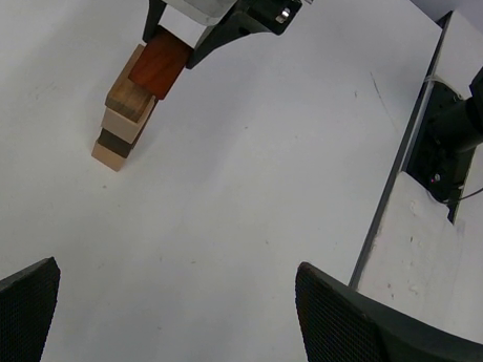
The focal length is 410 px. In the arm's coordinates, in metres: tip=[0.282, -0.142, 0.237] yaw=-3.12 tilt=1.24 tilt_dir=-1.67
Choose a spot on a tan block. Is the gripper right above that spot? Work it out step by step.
Tan block: at (104, 154)
Spot straight below the gripper: (96, 323)
Offset right in the picture ≈ -0.007 m
Offset up in the picture ≈ 0.152 m
Picture right, in the arm's axes = (cos(yaw), sin(yaw)) = (cos(-3.12), sin(-3.12)) = (-1.000, -0.022)
Picture up, in the arm's axes = (-sin(yaw), cos(yaw)) = (0.022, -1.000)
Move = offset right × picture right + offset up × picture up = -0.007 × (-1.000, -0.022) + 0.152 × (0.022, -1.000) = (0.010, -0.152) m
Goal = tip + move = (0.282, -0.142) + (0.010, -0.152) = (0.292, -0.294) m
Length of the move = √(0.010² + (-0.152)²) = 0.152 m
Lined up (within 0.02 m)? 0.152 ≥ 0.02, so no
